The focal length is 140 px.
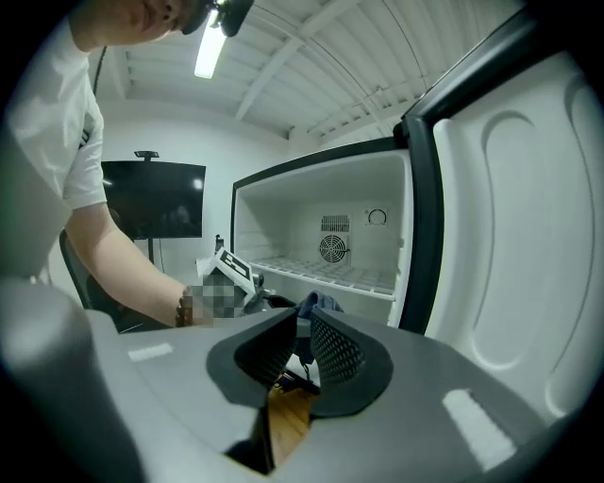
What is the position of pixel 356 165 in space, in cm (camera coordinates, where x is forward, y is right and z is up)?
(18.6, 7.2, 10.5)

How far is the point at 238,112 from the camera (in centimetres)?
151.5

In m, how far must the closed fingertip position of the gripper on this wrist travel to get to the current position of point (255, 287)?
0.126

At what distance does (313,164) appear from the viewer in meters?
0.209

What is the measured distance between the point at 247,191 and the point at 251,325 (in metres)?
0.335

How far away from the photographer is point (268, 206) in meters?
0.427

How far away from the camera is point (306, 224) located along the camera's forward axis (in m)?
0.474

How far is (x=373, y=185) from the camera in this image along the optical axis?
253 mm

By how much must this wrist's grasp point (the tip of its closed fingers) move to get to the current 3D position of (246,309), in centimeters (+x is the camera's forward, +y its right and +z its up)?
(5.7, -6.9, -3.9)

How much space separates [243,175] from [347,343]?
2141mm

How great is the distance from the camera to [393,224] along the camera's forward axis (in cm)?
32.2

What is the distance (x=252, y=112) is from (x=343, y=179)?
2.552 meters

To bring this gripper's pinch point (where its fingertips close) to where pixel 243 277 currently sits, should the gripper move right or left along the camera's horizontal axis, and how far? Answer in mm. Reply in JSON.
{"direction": "left", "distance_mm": 74}

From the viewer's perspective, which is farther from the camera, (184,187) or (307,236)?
(184,187)

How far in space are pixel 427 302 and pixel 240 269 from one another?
0.213 m

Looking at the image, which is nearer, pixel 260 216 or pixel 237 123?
pixel 260 216

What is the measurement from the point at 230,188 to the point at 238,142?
2.290 feet

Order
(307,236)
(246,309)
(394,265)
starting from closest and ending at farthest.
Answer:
(246,309) < (394,265) < (307,236)

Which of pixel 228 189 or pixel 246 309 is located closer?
pixel 246 309

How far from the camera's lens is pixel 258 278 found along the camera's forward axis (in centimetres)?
21.6

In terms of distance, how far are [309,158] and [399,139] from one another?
135 mm

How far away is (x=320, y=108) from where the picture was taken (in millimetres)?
1700

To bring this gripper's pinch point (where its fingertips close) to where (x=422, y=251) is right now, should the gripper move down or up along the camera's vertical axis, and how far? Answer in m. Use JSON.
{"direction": "up", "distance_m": 0.043}

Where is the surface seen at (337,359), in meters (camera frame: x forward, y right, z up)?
(0.073, 0.020, -0.077)

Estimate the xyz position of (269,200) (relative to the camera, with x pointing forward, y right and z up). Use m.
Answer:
(0.419, -0.112, 0.116)

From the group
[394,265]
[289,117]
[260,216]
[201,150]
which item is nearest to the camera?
[394,265]

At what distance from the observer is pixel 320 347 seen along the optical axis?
0.298 ft
